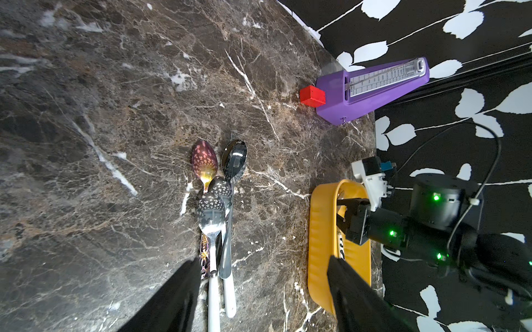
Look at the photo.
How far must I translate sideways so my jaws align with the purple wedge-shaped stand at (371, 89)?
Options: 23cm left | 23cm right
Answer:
23cm right
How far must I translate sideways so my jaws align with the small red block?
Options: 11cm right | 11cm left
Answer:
11cm right
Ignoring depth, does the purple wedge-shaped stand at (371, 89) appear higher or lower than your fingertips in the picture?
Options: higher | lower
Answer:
higher
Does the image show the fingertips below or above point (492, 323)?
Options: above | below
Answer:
above
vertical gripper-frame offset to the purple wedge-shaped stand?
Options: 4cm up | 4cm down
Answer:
4cm up
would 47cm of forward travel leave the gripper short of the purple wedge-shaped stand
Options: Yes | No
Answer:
No
